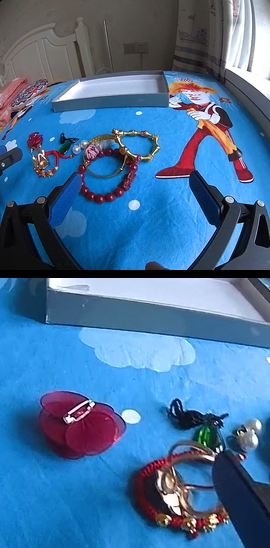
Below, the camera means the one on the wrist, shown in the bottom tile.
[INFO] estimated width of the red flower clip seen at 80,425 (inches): 1.8
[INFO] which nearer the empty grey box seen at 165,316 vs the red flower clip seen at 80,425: red flower clip
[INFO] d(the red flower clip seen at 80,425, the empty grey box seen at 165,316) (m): 0.143
